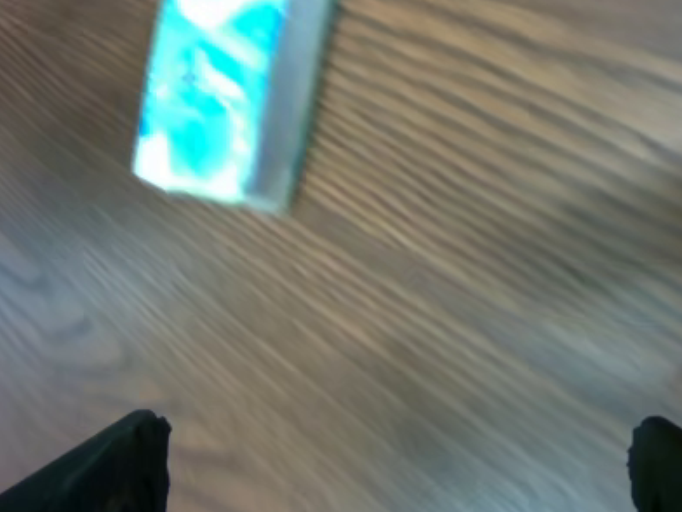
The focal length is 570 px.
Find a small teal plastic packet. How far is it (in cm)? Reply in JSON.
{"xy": [249, 2], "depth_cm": 16.0}
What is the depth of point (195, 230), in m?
0.205
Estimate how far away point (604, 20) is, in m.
0.140
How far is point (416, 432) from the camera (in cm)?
15.9
